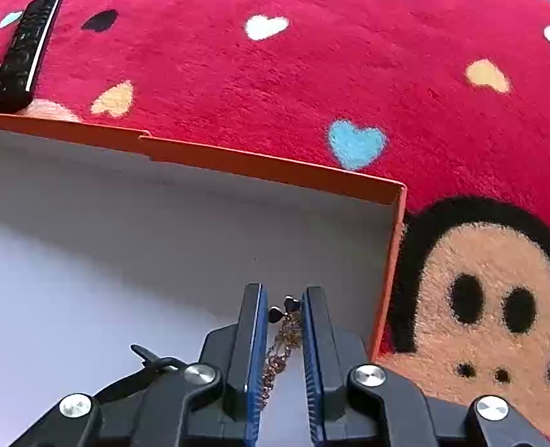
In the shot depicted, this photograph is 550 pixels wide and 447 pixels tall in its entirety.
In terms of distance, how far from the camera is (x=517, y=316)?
148mm

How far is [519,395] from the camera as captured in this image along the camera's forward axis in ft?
0.43

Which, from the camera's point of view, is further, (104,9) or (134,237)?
(104,9)

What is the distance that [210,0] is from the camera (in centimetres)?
27.7

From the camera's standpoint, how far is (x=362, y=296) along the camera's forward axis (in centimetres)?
15.4

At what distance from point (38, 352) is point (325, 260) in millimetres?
140

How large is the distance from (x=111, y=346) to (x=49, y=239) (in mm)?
71

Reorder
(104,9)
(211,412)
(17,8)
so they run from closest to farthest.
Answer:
(211,412), (104,9), (17,8)

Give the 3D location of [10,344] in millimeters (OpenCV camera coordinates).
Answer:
(-131, 63, 162)

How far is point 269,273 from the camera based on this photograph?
0.17 metres

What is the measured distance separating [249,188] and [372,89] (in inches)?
3.88

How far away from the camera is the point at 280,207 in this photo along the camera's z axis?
0.17 metres

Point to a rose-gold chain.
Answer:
(278, 350)

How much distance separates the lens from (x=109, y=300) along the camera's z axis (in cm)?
16.8

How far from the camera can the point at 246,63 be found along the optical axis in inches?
9.25

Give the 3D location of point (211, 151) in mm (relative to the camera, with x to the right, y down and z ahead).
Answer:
(-27, -30, 169)

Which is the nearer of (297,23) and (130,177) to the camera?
(130,177)

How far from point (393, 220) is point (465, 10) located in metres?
0.21
